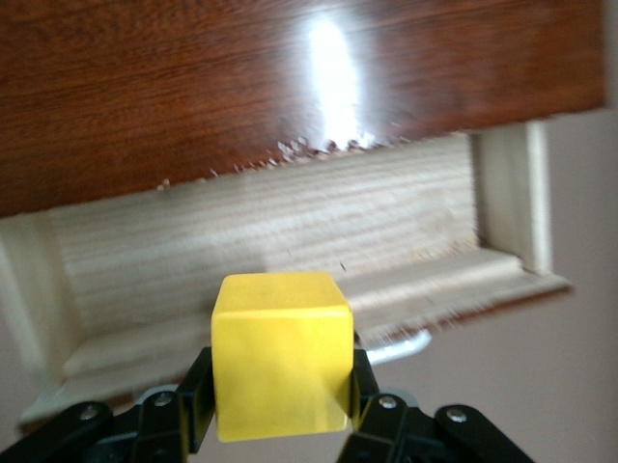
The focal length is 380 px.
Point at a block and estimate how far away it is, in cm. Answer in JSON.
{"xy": [282, 325], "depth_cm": 13.1}
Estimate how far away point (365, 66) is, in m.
0.170
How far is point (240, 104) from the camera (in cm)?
16.3
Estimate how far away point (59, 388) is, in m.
0.207
